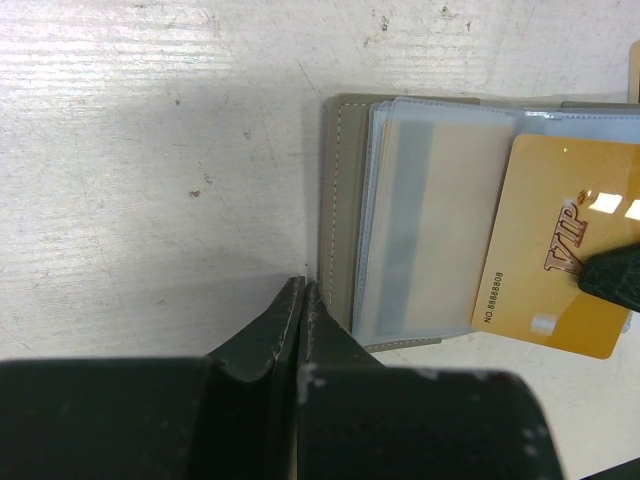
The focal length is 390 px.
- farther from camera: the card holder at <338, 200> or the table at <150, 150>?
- the card holder
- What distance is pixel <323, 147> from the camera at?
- 13.8 centimetres
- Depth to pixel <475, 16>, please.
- 14.1 centimetres
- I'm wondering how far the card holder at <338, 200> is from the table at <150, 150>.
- 6.4 centimetres
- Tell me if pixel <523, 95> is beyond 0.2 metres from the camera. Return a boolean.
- false
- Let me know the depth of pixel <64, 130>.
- 11.3 centimetres
